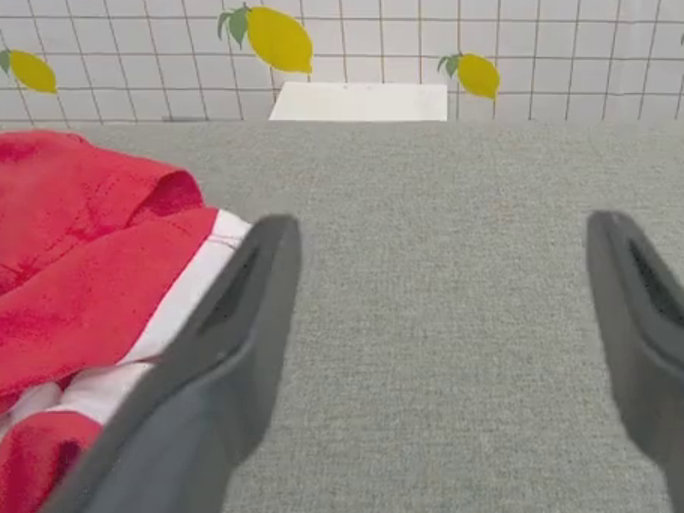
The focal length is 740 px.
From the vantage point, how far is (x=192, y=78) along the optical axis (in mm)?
1014

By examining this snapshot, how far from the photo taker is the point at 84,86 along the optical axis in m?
1.04

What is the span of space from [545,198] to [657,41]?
25.19 inches

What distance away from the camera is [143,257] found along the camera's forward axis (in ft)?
0.89

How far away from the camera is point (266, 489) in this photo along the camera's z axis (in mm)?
263

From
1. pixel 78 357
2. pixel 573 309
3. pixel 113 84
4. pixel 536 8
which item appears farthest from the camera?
pixel 113 84

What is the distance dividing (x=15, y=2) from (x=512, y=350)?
35.88 inches

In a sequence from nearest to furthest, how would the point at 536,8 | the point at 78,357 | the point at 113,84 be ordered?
the point at 78,357 < the point at 536,8 < the point at 113,84

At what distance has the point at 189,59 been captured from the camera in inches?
39.20

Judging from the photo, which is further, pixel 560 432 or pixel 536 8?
pixel 536 8

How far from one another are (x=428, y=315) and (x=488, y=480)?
8.1 cm

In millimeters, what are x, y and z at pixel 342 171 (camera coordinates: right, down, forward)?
(0, -48, 417)

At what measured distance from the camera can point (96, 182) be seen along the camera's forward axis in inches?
12.37

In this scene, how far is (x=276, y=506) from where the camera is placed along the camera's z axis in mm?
258

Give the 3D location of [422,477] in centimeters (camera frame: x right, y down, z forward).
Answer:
(2.7, 7.5, 25.9)

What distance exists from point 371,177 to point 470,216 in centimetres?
6.6

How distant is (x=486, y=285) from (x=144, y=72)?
2.654ft

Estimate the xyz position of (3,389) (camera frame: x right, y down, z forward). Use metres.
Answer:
(-0.103, 0.040, 0.239)

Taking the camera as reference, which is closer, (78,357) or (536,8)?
(78,357)

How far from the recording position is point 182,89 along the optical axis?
3.377 ft

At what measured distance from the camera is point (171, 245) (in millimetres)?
277

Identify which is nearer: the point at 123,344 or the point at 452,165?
the point at 123,344

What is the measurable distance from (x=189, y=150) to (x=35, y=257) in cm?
17.0
